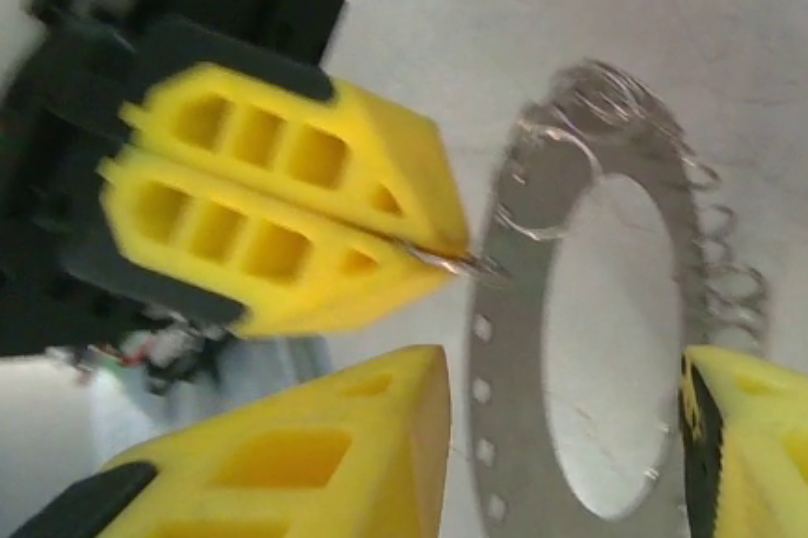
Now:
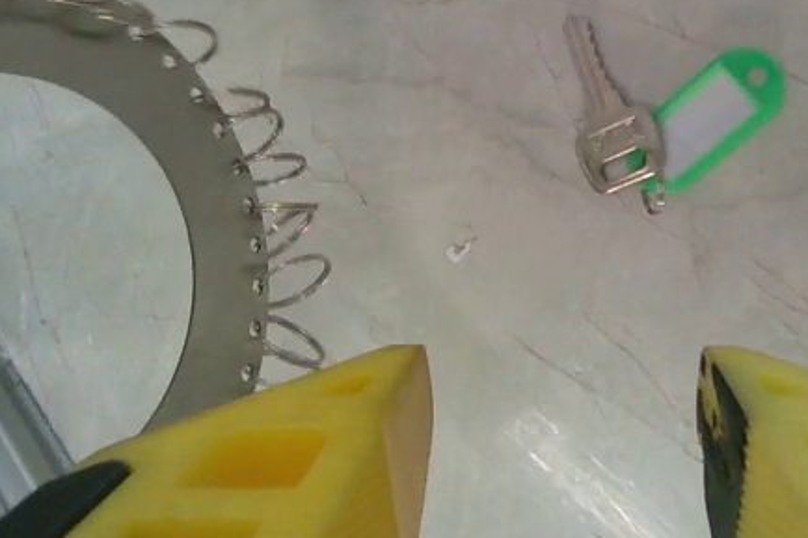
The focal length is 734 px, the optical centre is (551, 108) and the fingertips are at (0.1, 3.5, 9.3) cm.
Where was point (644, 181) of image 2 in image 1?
out of view
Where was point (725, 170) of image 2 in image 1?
out of view
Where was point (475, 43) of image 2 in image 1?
[791, 143]
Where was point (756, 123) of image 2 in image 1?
out of view
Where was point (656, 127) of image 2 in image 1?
out of view
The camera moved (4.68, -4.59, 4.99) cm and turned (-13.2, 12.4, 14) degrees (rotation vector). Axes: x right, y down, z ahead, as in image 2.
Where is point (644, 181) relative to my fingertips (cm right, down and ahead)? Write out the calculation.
In image 1: out of view, so can't triangulate
Estimated depth ≈ 20.3 cm
Right of the camera = (x − centre x) × depth / focal length = (644 − 551) × 20.3 / 734 = 2.6 cm
Down from the camera = (y − centre y) × depth / focal length = (181 − 108) × 20.3 / 734 = 2.0 cm
Offset = (right, down, depth) − fingertips = (2.6, 2.0, 20.3) − (0.1, 3.5, 9.3) = (2.5, -1.5, 11.0) cm
If I closed now, would that point be between the fingertips? no
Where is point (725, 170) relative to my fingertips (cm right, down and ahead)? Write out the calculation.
In image 1: out of view, so can't triangulate
Estimated depth ≈ 19.5 cm
Right of the camera = (x − centre x) × depth / focal length = (725 − 551) × 19.5 / 734 = 4.6 cm
Down from the camera = (y − centre y) × depth / focal length = (170 − 108) × 19.5 / 734 = 1.6 cm
Offset = (right, down, depth) − fingertips = (4.6, 1.6, 19.5) − (0.1, 3.5, 9.3) = (4.5, -1.9, 10.2) cm
If I closed now, would that point be between the fingertips? no
